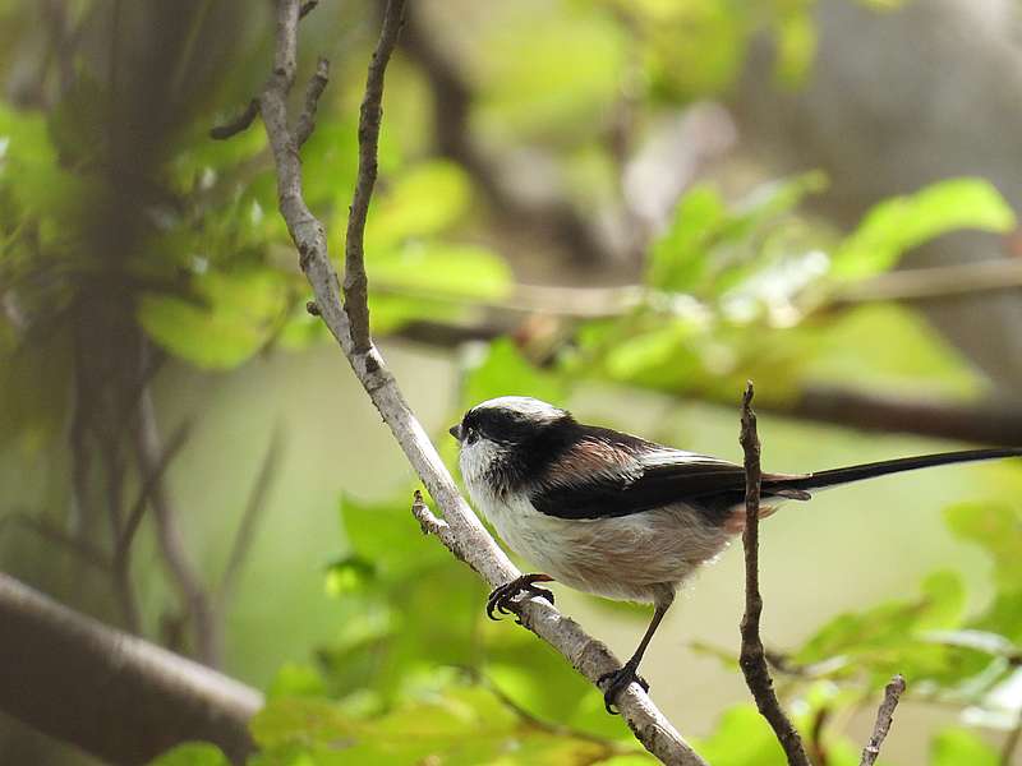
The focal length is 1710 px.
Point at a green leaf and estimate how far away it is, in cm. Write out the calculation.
Pixel: (919, 224)
Edge pixels: (833, 258), (999, 193)
Span in the image = sqrt((999 - 833)^2 + (258 - 193)^2) = 178 px
Real span ≈ 4.7 cm
Depth = focal length * real span / span in the image = 1710 * 4.7 / 178 = 45.2 cm
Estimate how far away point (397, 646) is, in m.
0.424
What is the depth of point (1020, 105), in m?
0.599
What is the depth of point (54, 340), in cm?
32.6
